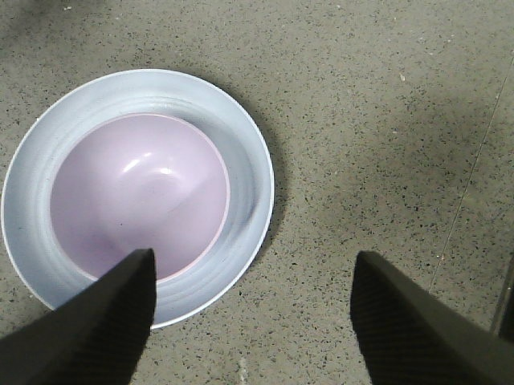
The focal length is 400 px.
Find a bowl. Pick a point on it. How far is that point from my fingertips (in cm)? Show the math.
Where the fingertips would meet: pixel (257, 277), depth ≈ 12.0 cm
Bowl: pixel (68, 192), depth ≈ 31.2 cm
Ahead = object depth - fingertip depth = 31.2 - 12.0 = 19.2 cm
Right of the fingertips ≈ -14.7 cm
Down from the fingertips ≈ -1.9 cm
Total distance = √(ahead² + right² + down²) = √(19.2² + (-14.7)² + (-1.9)²) = 24.3 cm
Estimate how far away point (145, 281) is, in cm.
10.4
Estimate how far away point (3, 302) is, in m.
0.33
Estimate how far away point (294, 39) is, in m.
0.42
